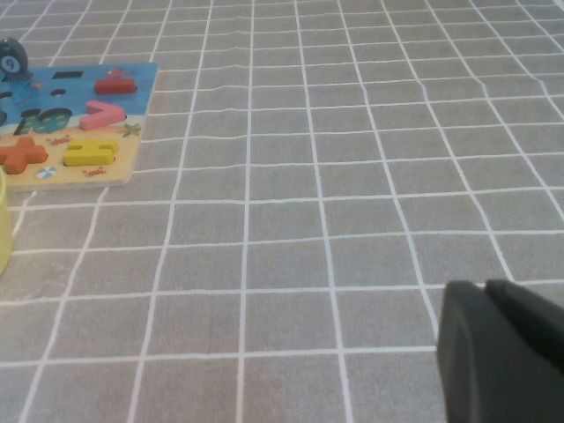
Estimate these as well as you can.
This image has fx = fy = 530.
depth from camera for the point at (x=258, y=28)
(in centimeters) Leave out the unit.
56.1
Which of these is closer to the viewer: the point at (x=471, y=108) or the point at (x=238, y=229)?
point at (x=238, y=229)
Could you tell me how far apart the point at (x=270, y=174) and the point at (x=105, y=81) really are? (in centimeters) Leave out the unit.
19.3
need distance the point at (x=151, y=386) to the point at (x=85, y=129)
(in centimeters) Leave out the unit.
24.1
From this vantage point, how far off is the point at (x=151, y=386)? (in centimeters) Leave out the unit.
24.9
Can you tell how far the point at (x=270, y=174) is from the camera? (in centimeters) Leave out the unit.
36.9
